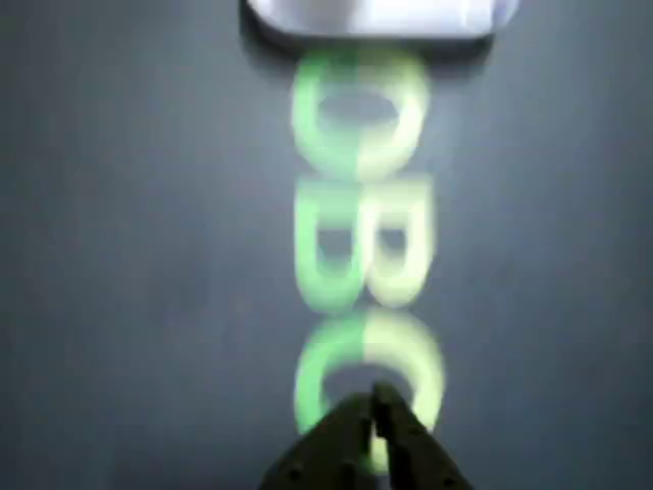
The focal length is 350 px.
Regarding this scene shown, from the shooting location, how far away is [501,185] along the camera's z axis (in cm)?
9.2

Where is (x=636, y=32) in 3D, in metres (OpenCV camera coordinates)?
(0.085, -0.059, 0.093)

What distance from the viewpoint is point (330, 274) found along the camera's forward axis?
0.291ft

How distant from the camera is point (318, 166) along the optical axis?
0.088m

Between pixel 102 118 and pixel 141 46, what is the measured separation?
0.064 feet

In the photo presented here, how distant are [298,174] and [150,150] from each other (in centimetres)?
3.5

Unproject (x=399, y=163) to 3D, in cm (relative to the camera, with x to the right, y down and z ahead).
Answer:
(1.9, -2.2, 9.0)

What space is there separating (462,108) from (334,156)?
0.116 feet

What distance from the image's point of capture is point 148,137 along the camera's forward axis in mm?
84

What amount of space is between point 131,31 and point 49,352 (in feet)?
0.254

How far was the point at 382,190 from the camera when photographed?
0.090 meters

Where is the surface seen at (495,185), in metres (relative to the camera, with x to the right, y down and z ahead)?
(0.044, -0.017, 0.092)

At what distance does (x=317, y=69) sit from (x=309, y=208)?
0.034m

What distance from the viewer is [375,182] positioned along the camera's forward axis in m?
0.089

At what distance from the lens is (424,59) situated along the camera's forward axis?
9.0cm

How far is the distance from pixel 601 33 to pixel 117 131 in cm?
12.5

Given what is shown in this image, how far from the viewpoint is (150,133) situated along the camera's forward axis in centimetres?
8.4

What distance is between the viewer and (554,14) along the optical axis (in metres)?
0.091
